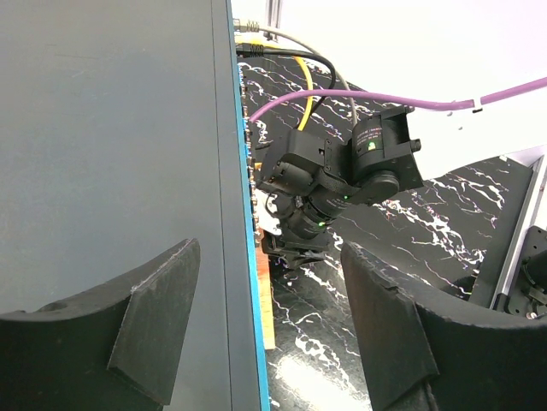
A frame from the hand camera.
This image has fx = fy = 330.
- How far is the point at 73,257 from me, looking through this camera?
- 8.2 in.
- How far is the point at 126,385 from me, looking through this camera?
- 3.1 in.
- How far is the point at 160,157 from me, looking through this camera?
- 9.9 in.
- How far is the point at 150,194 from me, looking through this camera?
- 9.2 in.
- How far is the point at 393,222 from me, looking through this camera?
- 24.2 in.
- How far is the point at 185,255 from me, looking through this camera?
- 5.1 in.
